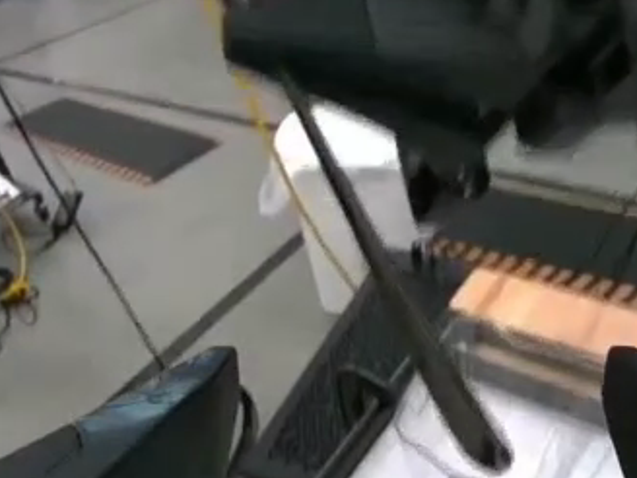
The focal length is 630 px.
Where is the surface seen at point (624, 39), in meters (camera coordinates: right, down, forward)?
(0.079, -0.051, 0.160)

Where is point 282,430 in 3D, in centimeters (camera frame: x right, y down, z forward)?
(-5.6, 30.7, 99.9)

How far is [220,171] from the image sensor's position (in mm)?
3002

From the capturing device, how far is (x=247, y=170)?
9.776ft

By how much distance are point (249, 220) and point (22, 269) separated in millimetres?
907

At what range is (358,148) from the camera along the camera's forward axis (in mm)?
1696

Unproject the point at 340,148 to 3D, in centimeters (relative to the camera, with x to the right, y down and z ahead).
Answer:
(6.4, -24.0, 171.2)

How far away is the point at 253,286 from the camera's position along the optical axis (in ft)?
7.41

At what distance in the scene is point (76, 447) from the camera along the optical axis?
7.2 centimetres

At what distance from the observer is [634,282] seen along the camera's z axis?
193.2cm

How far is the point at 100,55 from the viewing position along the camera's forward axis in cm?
468.5

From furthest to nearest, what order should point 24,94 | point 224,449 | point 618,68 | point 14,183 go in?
point 24,94
point 14,183
point 618,68
point 224,449

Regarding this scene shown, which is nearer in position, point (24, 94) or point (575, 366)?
point (575, 366)

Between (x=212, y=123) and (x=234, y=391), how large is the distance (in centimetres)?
344.2

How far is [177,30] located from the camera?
4917 millimetres

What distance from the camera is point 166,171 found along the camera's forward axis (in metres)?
3.09

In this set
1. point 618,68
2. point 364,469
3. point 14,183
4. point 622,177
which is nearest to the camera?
point 618,68

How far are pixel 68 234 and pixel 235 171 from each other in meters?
0.77

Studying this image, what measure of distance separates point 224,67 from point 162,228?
177.4cm

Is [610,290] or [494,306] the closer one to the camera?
[494,306]

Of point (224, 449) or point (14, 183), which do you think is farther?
point (14, 183)

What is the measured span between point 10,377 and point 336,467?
5.900ft

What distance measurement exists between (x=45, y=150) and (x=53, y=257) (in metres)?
1.10
